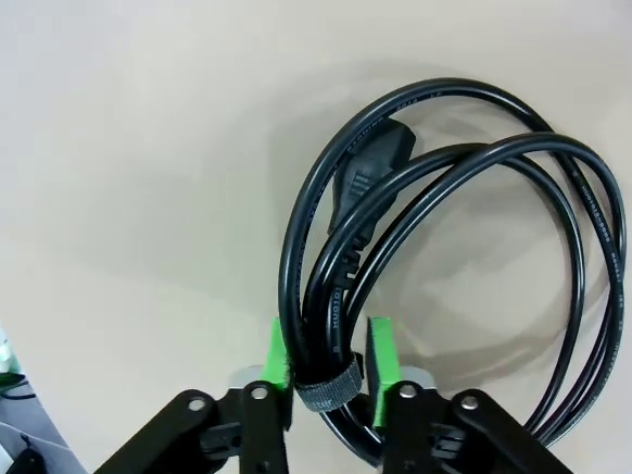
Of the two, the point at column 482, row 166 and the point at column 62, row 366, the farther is the point at column 62, row 366.
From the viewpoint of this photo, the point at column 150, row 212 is 162 mm away.
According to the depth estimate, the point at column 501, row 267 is 154 mm from the camera.
